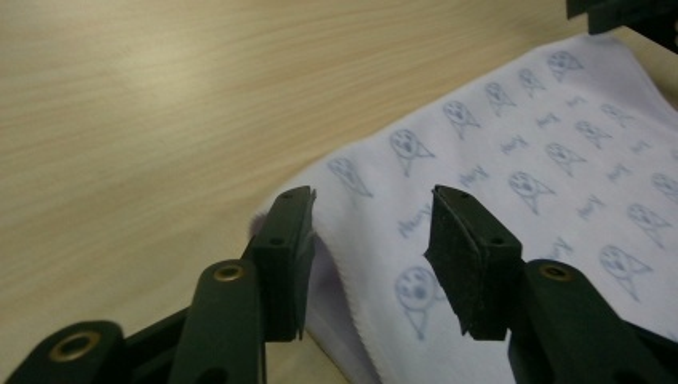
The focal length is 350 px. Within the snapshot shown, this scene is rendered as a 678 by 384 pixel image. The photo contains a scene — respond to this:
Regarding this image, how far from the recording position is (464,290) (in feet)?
0.267

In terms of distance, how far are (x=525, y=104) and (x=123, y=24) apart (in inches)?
11.46

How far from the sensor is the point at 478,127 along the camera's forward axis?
0.238 meters

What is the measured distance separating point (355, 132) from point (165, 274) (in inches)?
5.21

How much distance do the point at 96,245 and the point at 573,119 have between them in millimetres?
326

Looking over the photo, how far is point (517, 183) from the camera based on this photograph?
21.7cm

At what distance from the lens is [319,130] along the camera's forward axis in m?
0.209

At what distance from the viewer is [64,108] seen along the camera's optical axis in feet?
0.568

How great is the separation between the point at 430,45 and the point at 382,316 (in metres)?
0.259

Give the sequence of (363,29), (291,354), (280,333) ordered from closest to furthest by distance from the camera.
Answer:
(280,333), (291,354), (363,29)

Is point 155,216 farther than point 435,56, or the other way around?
point 435,56

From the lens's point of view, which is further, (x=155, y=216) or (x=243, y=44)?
(x=243, y=44)

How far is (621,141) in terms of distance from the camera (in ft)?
0.897

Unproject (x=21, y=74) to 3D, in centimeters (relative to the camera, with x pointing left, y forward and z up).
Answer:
(16.5, 17.9, 6.1)

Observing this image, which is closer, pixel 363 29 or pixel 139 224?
pixel 139 224

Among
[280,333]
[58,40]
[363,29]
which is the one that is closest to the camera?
[280,333]

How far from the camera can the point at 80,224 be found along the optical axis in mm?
143

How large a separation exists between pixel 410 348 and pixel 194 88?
0.179 metres

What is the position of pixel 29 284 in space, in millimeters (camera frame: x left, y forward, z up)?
(113, 126, -33)

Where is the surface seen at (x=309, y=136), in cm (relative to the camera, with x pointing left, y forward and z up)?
(1.8, 20.4, 3.3)

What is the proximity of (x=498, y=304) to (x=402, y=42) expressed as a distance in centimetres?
27.1

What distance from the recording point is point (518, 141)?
0.242 meters

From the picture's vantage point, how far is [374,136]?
19.5 centimetres
